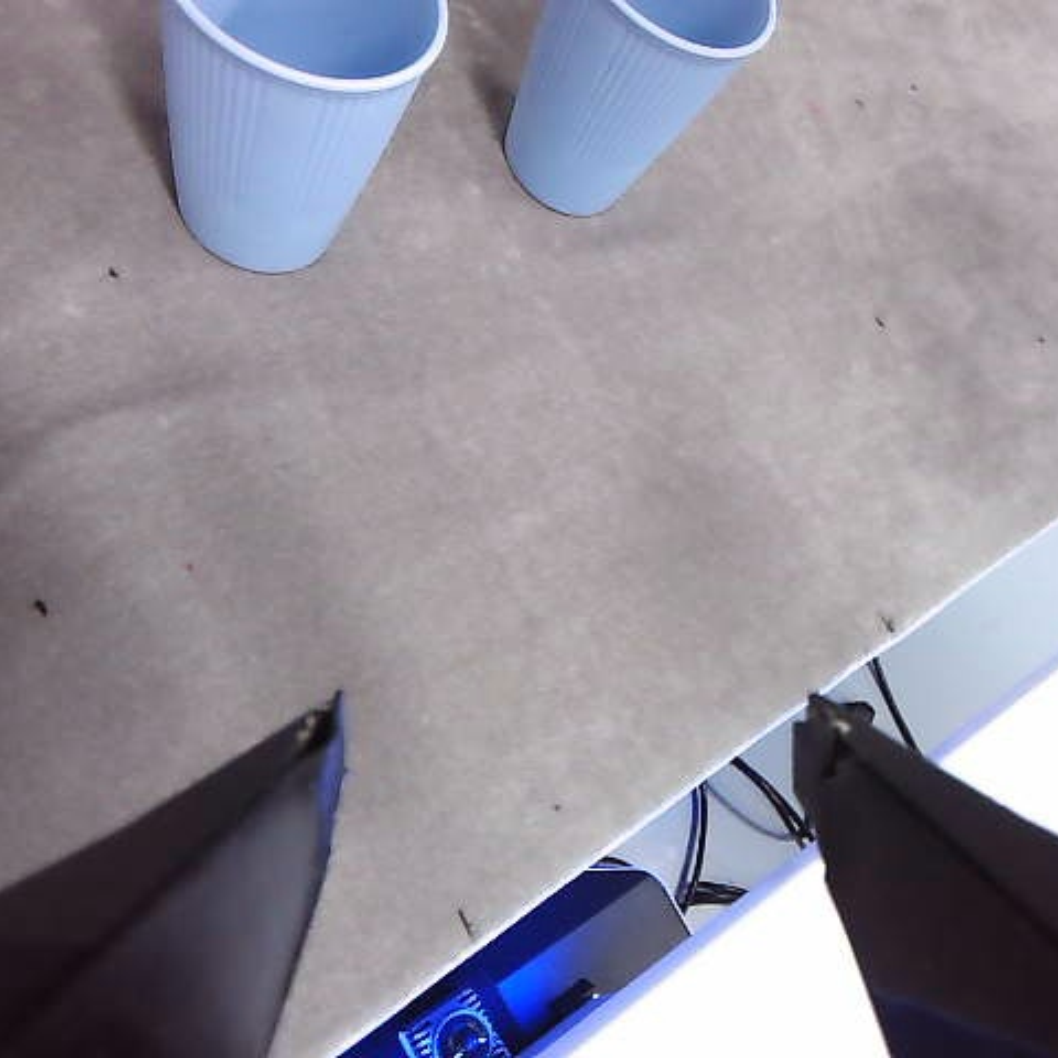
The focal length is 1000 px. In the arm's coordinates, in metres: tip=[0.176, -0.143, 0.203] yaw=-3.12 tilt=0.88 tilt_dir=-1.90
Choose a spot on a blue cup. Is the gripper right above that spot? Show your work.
Blue cup: pixel (287, 89)
Where the gripper would land: (319, 896)
Error right in the image: about -0.047 m
Error up in the image: about 0.196 m
Image right, in the arm's axes = (cos(yaw), sin(yaw)) = (cos(-3.12), sin(-3.12)) = (-1.000, -0.022)
Image up, in the arm's axes = (-sin(yaw), cos(yaw)) = (0.022, -1.000)
Move = error right * image right + error up * image up = -0.047 * (-1.000, -0.022) + 0.196 * (0.022, -1.000) = (0.051, -0.195) m
Target = tip + move = (0.176, -0.143) + (0.051, -0.195) = (0.227, -0.338) m
Length of the move = sqrt(0.051^2 + (-0.195)^2) = 0.202 m
Lined up (within 0.02 m)? 0.202 >= 0.02, so no
